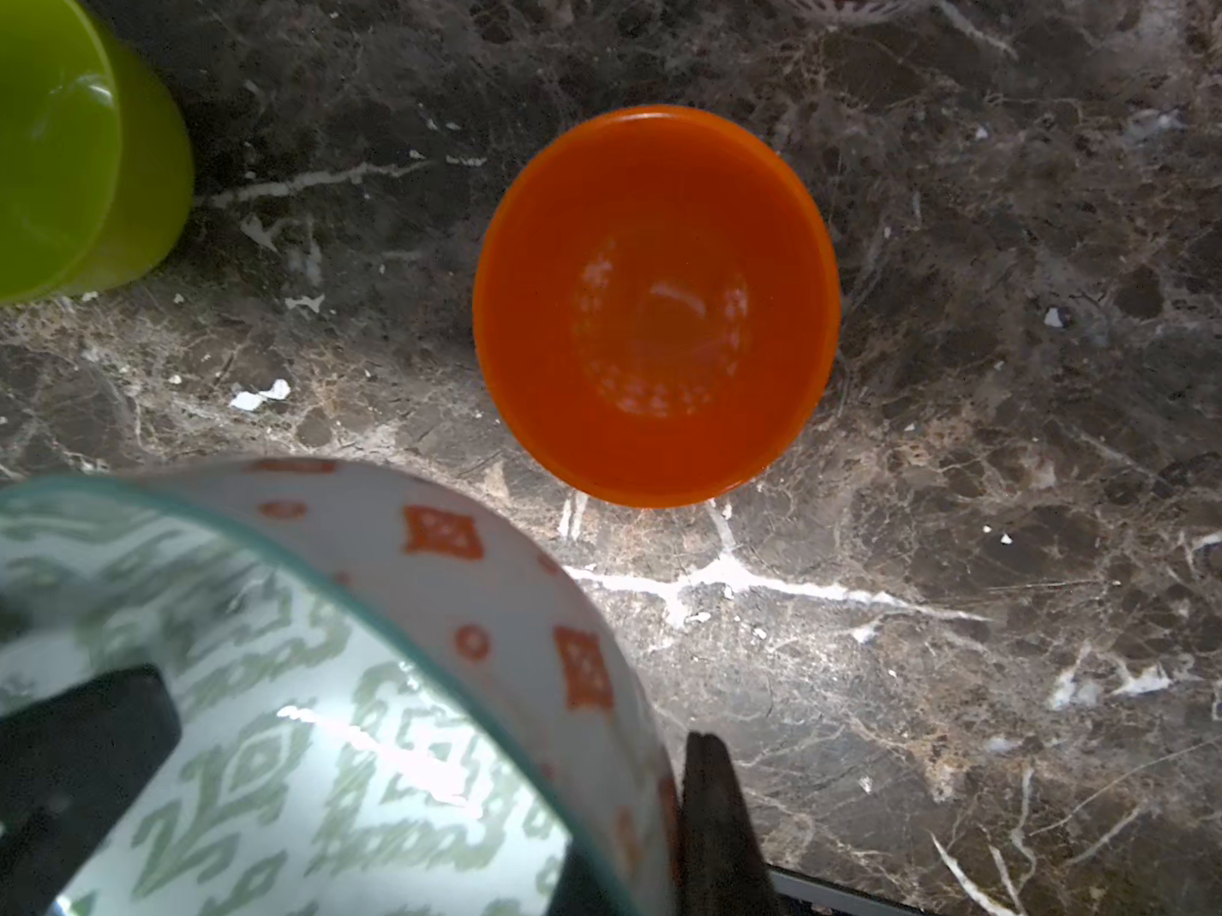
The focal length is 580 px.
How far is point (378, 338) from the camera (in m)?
0.25
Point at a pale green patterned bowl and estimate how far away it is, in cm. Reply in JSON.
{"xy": [287, 701], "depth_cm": 11.4}
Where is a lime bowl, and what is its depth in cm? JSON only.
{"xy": [12, 124], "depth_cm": 24.0}
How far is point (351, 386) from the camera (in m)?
0.25
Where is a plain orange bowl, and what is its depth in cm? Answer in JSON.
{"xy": [655, 307], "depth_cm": 21.3}
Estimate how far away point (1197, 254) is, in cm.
20.6
